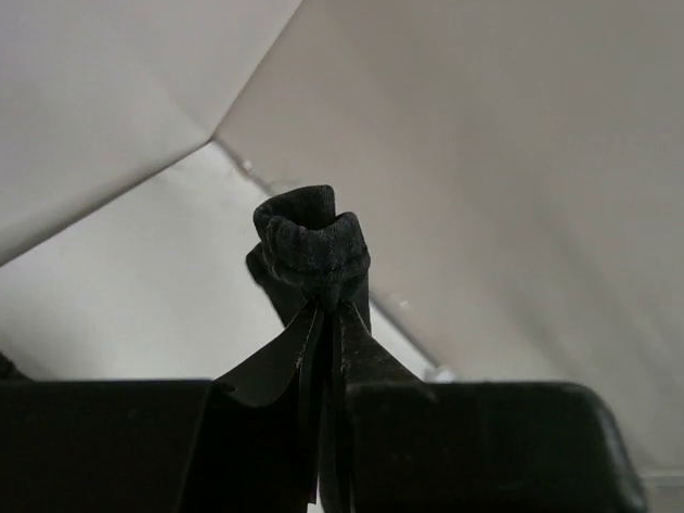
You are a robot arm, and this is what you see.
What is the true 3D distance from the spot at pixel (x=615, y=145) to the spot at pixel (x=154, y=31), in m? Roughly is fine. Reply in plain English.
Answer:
The spot at pixel (x=615, y=145) and the spot at pixel (x=154, y=31) sit about 0.43 m from each other.
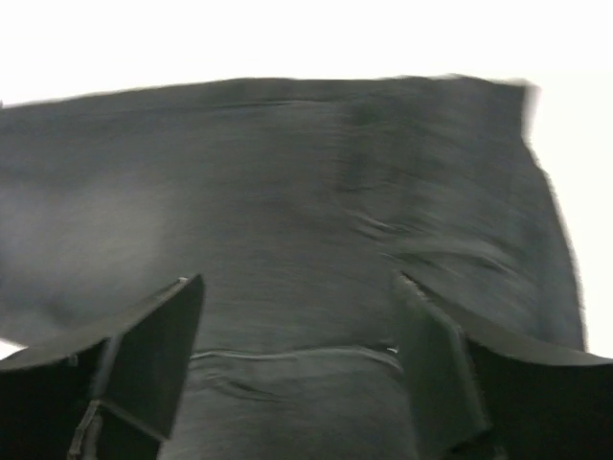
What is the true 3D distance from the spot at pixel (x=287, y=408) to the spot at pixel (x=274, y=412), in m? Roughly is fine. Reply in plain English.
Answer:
The spot at pixel (x=287, y=408) and the spot at pixel (x=274, y=412) sit about 0.01 m from each other.
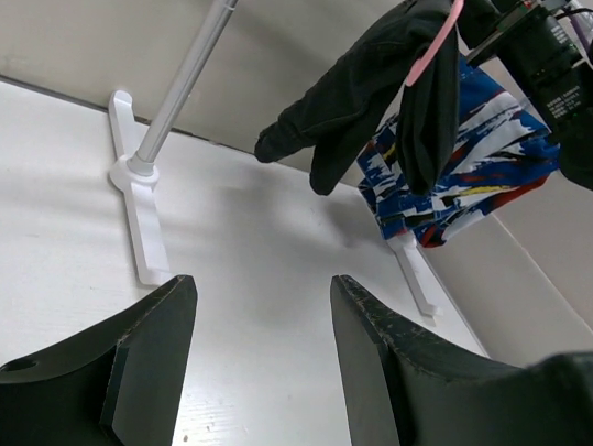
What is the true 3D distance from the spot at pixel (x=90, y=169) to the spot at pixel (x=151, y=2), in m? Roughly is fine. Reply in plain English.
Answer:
The spot at pixel (x=90, y=169) and the spot at pixel (x=151, y=2) sit about 0.25 m from each other.
